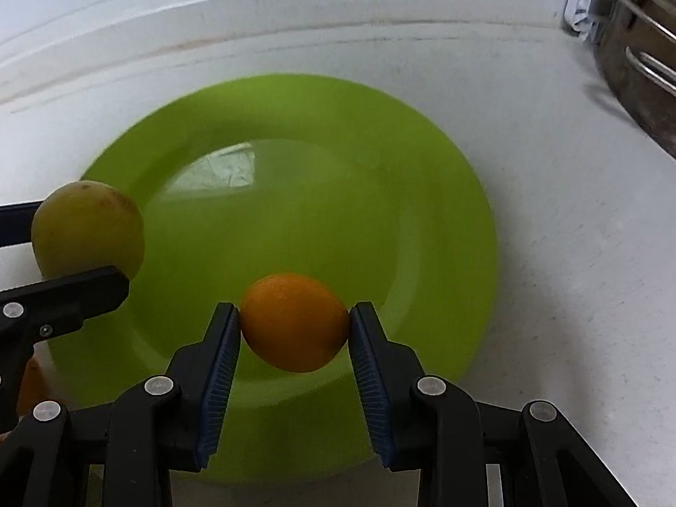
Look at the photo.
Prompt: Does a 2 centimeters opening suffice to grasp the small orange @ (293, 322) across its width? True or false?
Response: False

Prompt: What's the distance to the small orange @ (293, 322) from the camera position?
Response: 10.8 centimeters

